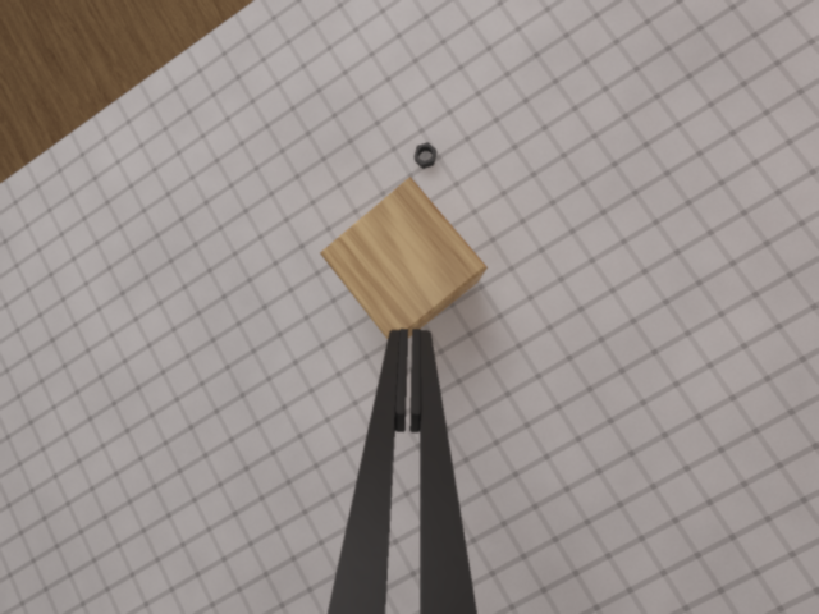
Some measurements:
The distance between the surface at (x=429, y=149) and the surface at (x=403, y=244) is 6.8 centimeters.
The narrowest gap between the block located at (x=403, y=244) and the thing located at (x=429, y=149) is 2.1 centimeters.
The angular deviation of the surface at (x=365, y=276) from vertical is 90°.
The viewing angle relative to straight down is 7°.
